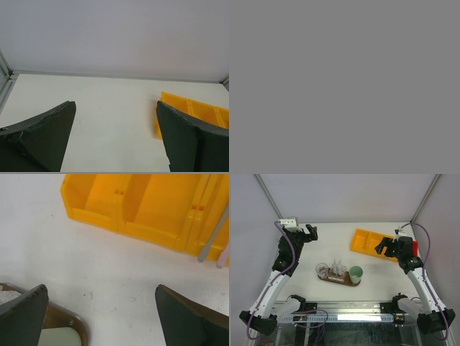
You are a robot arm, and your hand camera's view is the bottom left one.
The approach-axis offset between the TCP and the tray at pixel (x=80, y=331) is 0.06 m.
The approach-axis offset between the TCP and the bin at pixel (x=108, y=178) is 0.32 m.
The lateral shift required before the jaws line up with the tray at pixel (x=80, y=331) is 0.04 m to the left.
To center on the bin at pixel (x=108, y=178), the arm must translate right.
